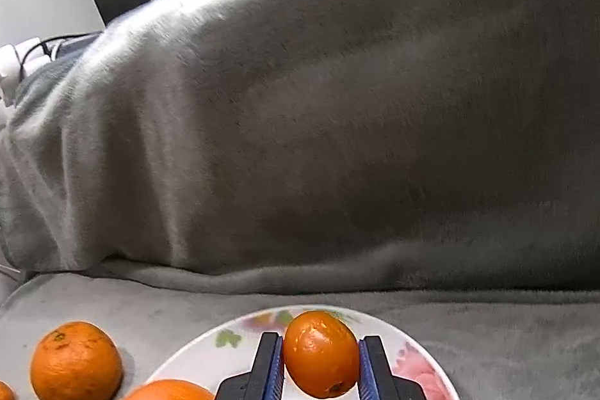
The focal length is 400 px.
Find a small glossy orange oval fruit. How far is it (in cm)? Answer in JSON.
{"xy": [321, 349], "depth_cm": 11.1}
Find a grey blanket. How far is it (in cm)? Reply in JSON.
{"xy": [528, 98], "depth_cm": 13.9}
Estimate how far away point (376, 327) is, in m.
0.18
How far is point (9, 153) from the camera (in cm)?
33.5
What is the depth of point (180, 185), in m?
0.25
